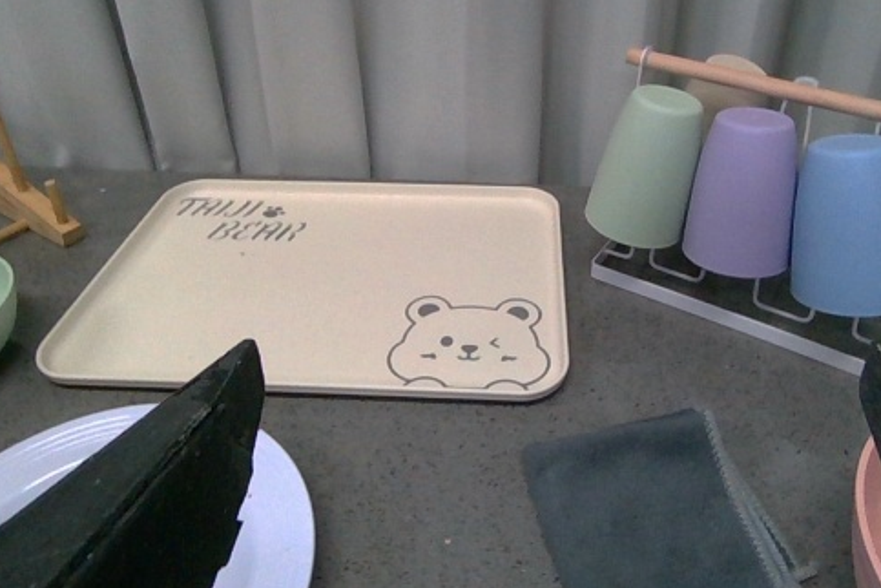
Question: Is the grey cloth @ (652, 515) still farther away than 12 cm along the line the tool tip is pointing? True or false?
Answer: True

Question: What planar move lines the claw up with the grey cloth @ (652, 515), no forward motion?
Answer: Right 8 cm / down 28 cm

